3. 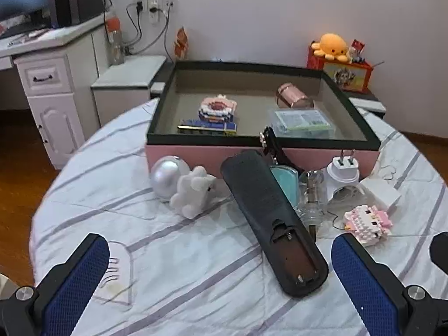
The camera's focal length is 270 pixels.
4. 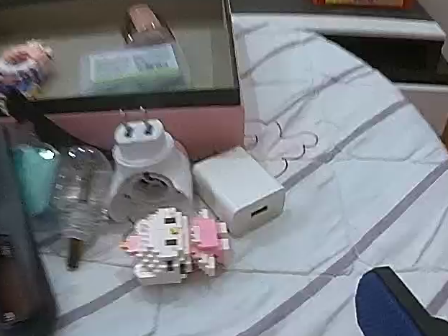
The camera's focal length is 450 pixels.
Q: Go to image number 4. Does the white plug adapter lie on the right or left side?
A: left
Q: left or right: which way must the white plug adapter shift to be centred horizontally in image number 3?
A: left
